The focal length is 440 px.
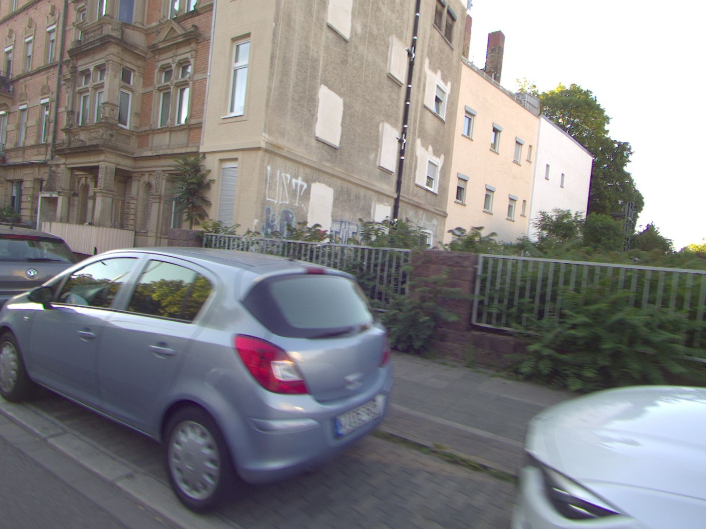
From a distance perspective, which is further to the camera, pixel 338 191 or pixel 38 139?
pixel 38 139

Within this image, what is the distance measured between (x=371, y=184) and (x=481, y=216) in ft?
36.9

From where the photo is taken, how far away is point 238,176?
1332 centimetres

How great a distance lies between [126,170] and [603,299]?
16.7m

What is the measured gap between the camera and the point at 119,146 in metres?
16.6

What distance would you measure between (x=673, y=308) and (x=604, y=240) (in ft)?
62.2

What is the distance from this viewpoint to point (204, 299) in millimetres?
2654

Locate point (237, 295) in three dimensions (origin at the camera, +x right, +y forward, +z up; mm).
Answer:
(-689, 2612, -177)

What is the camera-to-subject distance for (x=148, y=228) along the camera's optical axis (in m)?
17.0

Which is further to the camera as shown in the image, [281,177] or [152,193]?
[152,193]

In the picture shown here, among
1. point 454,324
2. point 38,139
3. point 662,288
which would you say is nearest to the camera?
point 662,288

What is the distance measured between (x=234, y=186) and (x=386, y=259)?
711 cm

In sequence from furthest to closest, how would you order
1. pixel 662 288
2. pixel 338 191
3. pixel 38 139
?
1. pixel 38 139
2. pixel 338 191
3. pixel 662 288

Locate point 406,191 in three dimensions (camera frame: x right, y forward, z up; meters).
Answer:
(2.47, 20.06, 3.24)

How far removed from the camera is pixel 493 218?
27.3 metres

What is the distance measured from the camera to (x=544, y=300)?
21.2ft

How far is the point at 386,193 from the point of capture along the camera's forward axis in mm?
18422

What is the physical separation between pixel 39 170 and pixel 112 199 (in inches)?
295

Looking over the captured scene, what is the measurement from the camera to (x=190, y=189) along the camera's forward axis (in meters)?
13.5

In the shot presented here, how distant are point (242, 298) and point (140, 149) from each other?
16699 millimetres

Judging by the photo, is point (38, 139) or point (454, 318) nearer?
point (454, 318)

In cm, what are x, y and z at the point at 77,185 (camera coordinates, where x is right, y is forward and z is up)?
(-1224, 1975, 336)

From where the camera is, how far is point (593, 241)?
79.6 ft
